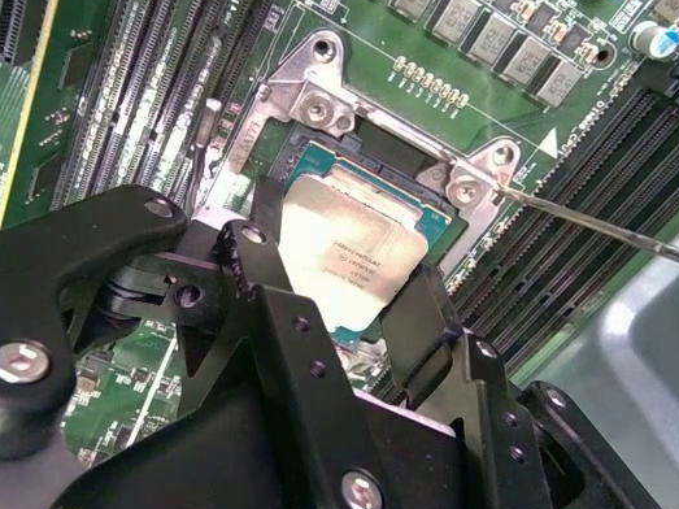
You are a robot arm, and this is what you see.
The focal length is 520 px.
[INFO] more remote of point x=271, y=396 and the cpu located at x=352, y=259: cpu located at x=352, y=259
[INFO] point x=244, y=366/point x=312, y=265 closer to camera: point x=244, y=366
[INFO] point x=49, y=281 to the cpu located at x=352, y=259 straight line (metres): 0.086
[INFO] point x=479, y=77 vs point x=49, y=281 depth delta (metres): 0.062
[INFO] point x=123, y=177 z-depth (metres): 0.141
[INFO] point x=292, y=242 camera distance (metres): 0.143
